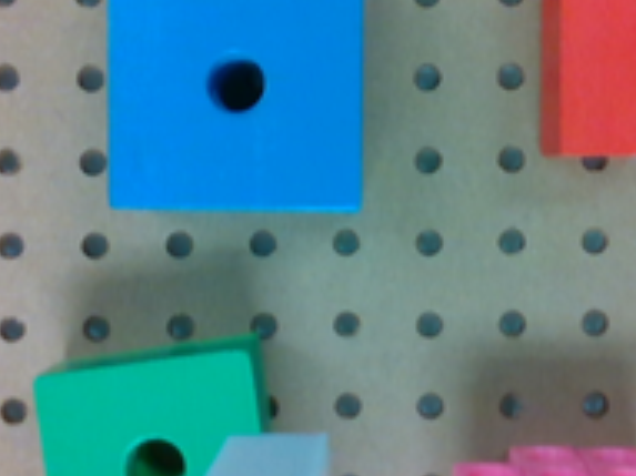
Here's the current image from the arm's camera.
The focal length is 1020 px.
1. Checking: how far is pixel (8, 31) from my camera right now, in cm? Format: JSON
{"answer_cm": 30.4}
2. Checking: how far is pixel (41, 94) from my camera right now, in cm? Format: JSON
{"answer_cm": 30.5}
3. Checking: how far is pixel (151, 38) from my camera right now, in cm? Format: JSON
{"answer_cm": 27.2}
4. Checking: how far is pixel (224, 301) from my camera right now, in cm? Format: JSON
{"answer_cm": 30.6}
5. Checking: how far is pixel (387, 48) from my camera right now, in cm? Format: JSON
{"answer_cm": 29.9}
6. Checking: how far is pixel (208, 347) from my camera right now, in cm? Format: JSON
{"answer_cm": 29.0}
